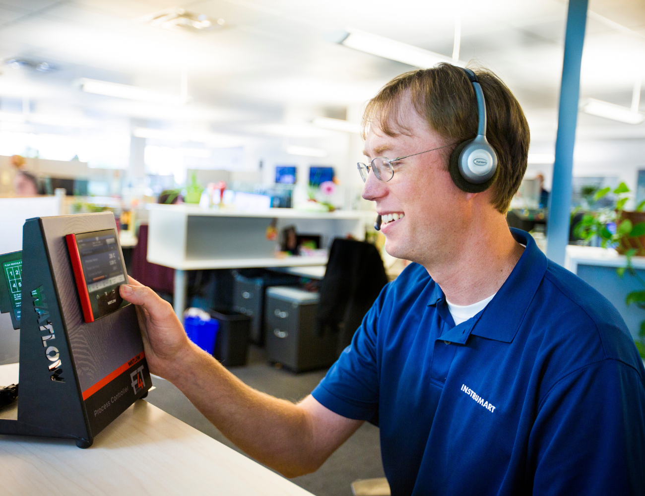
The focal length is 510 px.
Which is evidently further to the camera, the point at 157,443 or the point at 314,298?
the point at 314,298

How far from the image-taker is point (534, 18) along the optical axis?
12.5ft

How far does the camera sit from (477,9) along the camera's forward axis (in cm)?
372

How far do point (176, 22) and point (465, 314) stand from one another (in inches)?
173

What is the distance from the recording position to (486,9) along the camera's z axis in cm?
370

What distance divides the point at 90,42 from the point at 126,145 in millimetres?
7042

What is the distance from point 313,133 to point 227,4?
7.00 m

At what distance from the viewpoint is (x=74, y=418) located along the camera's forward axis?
62 cm

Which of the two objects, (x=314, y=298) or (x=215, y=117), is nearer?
(x=314, y=298)

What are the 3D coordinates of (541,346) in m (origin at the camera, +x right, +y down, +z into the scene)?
(0.31, 0.14, 0.72)

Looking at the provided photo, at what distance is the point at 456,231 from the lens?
87cm

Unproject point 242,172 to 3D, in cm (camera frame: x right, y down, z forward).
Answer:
(-135, -126, 850)

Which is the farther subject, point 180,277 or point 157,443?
point 180,277

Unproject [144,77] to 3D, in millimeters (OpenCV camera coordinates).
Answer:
(-2384, -2284, 6773)

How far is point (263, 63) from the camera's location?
571cm

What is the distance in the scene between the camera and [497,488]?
73cm

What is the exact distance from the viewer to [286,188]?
16.0ft

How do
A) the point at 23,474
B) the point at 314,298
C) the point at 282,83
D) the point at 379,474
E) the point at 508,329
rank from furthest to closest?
1. the point at 282,83
2. the point at 314,298
3. the point at 379,474
4. the point at 508,329
5. the point at 23,474

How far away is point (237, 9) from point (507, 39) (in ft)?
7.48

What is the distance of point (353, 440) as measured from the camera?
2584 mm

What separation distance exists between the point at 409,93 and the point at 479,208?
0.24 m

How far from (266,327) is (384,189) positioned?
3.17 metres

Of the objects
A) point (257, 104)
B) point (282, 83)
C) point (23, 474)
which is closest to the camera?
point (23, 474)
